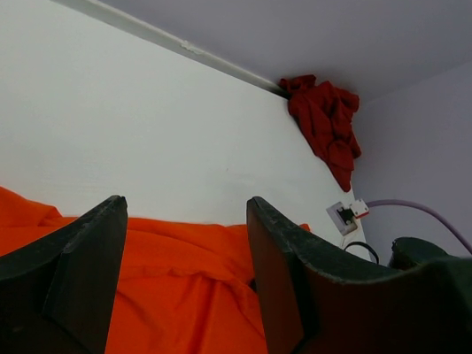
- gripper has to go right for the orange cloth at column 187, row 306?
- No.
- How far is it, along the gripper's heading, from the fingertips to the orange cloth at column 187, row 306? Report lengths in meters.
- 0.047m.
